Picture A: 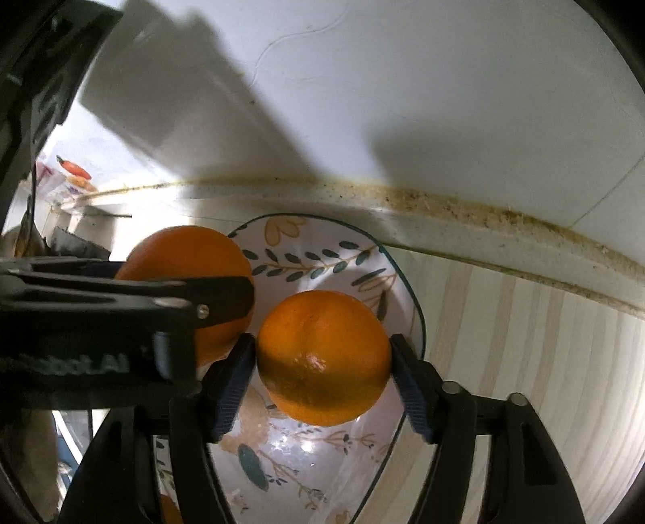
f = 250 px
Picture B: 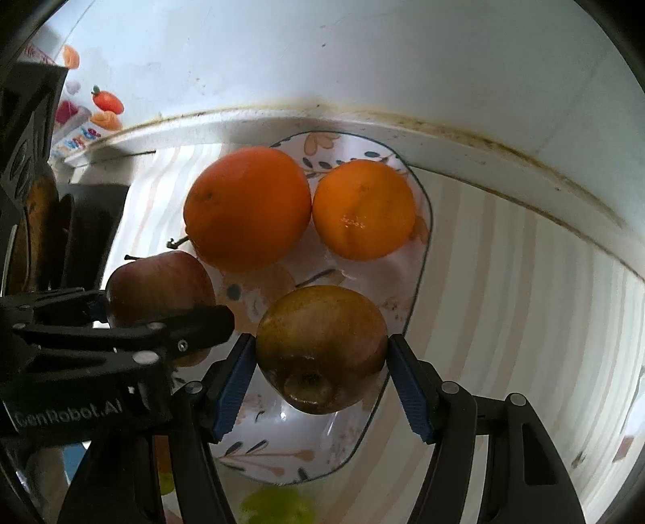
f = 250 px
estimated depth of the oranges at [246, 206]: 122 millimetres
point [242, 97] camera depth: 169 millimetres
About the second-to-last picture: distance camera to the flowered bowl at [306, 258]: 155 millimetres
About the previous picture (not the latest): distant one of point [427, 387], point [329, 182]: point [329, 182]
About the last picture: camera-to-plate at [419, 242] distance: 150 millimetres
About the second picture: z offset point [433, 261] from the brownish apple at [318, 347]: 75 millimetres
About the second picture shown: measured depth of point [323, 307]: 105 millimetres
